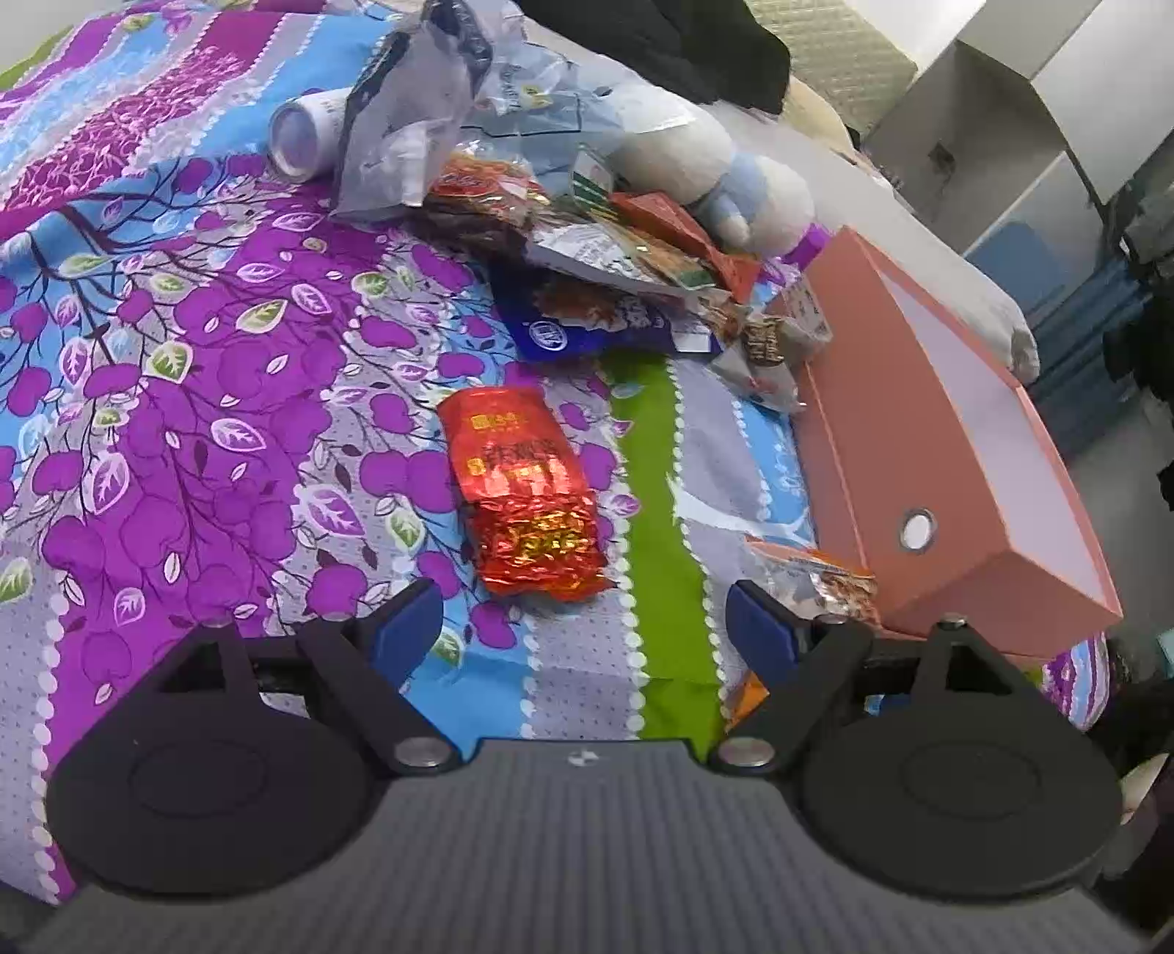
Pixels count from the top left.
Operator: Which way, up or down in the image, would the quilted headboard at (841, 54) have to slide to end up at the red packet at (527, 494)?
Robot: down
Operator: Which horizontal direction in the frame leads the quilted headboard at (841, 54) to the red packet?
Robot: left
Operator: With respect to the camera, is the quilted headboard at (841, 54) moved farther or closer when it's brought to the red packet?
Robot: closer
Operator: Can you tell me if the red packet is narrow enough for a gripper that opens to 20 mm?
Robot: no
